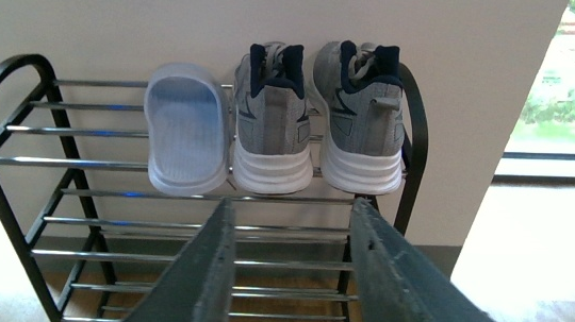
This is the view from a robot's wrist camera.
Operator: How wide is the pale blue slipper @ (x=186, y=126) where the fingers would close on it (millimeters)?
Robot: 87 mm.
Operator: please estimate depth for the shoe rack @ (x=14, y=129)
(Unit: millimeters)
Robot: 502 mm.
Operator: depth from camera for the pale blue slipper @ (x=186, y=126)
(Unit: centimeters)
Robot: 47.8 cm.
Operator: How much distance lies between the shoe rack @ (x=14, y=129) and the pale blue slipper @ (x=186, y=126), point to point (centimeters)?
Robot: 21.2 cm.
